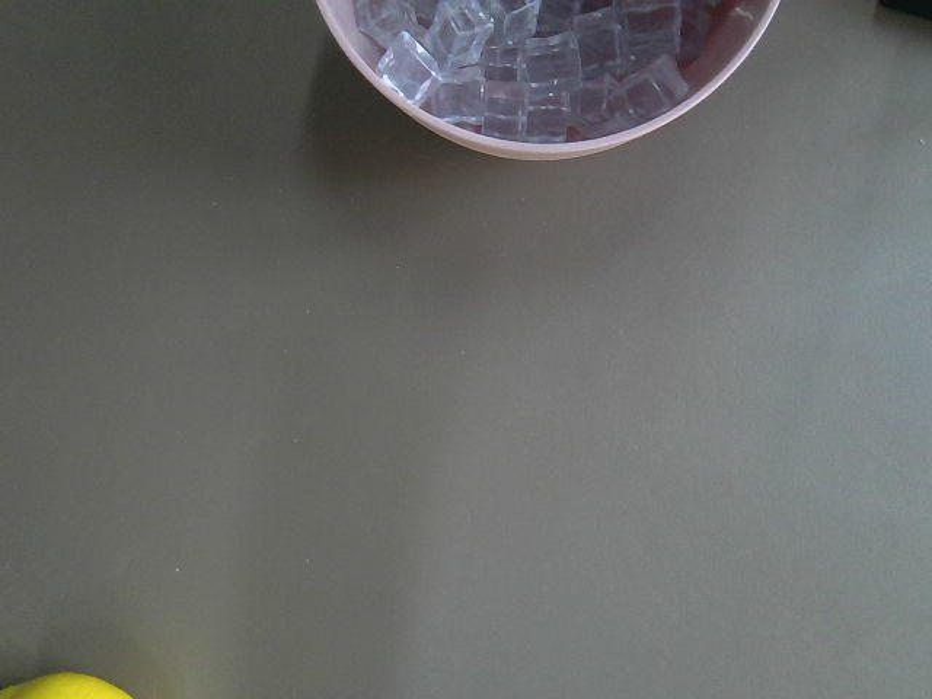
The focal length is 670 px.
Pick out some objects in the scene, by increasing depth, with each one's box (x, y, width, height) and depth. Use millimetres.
- pink bowl: [317, 0, 464, 160]; 282 mm
- clear plastic ice cube: [609, 55, 80, 69]; 295 mm
- clear plastic ice cube: [377, 32, 64, 73]; 305 mm
- clear plastic ice cube: [574, 74, 62, 64]; 306 mm
- clear plastic ice cube: [572, 9, 57, 71]; 308 mm
- clear plastic ice cube: [427, 0, 65, 70]; 311 mm
- clear plastic ice cube: [524, 92, 47, 51]; 311 mm
- clear plastic ice cube: [523, 32, 58, 61]; 312 mm
- clear plastic ice cube: [425, 66, 60, 59]; 313 mm
- clear plastic ice cube: [482, 80, 45, 60]; 314 mm
- clear plastic ice cube: [479, 44, 44, 38]; 315 mm

